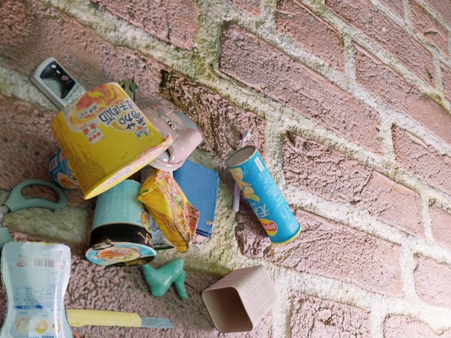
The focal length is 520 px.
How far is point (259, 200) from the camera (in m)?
1.029
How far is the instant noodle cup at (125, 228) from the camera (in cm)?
83.2
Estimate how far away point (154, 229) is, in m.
0.881
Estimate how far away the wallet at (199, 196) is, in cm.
98.3
